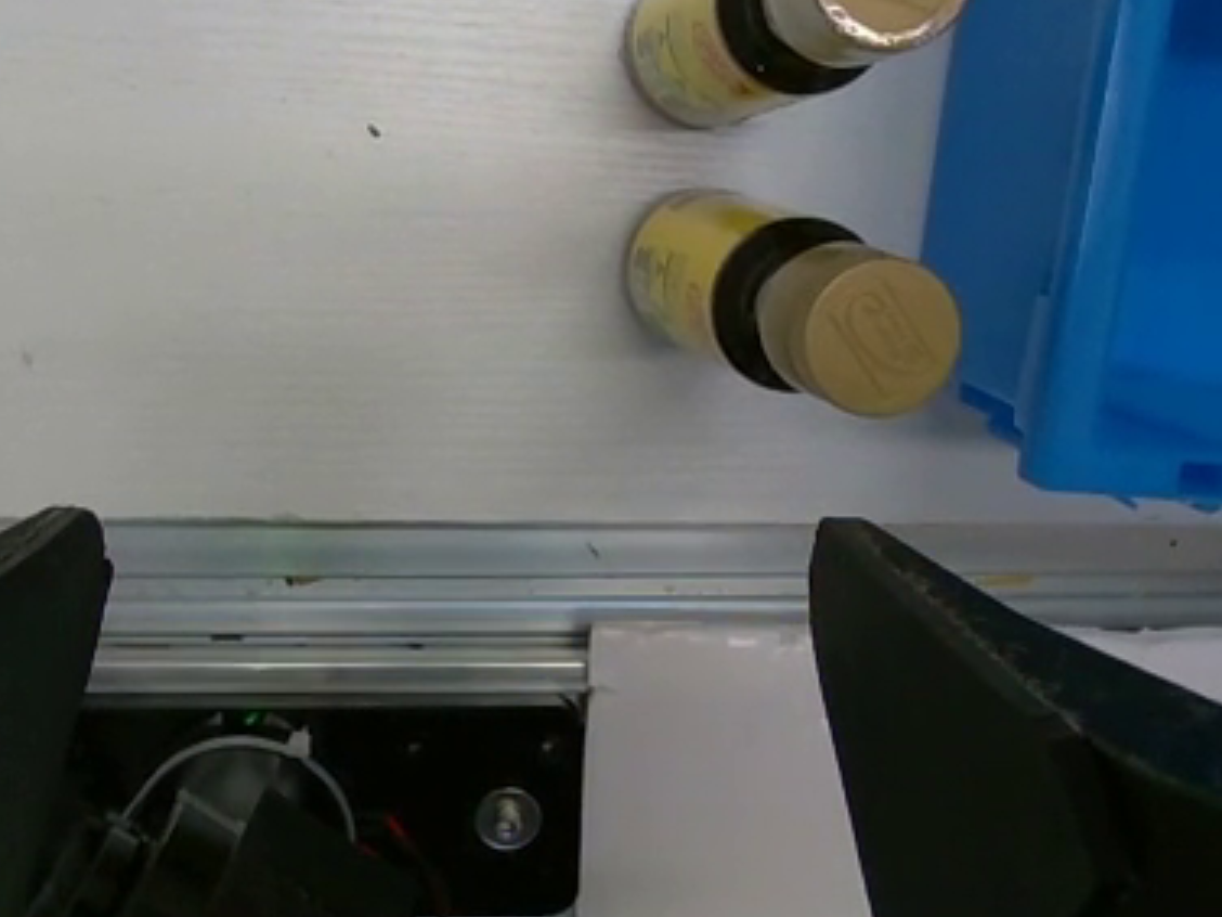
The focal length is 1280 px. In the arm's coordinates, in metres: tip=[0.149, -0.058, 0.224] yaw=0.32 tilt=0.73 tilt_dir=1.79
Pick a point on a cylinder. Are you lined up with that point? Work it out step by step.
Cylinder: at (768, 21)
Spot straight below the gripper: (414, 338)
Offset right in the image: about 0.062 m
Offset up in the image: about 0.071 m
Image right, in the arm's axes = (cos(yaw), sin(yaw)) = (cos(0.32), sin(0.32)) = (0.949, 0.315)
Image up, in the arm's axes = (-sin(yaw), cos(yaw)) = (-0.315, 0.949)
Move = offset right * image right + offset up * image up = 0.062 * (0.949, 0.315) + 0.071 * (-0.315, 0.949) = (0.036, 0.087) m
Target = tip + move = (0.149, -0.058) + (0.036, 0.087) = (0.185, 0.029) m
Length of the move = sqrt(0.036^2 + 0.087^2) = 0.094 m
Lined up (within 0.02 m)? 0.094 >= 0.02, so no
